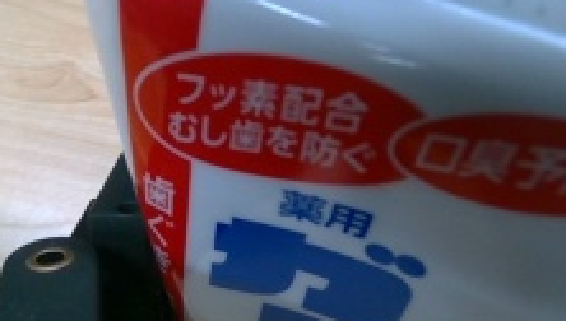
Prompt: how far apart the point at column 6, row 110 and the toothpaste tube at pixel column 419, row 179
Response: ~0.233 m

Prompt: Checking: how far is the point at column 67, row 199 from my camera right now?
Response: ~0.214 m

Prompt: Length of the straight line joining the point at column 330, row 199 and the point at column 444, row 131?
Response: ~0.014 m

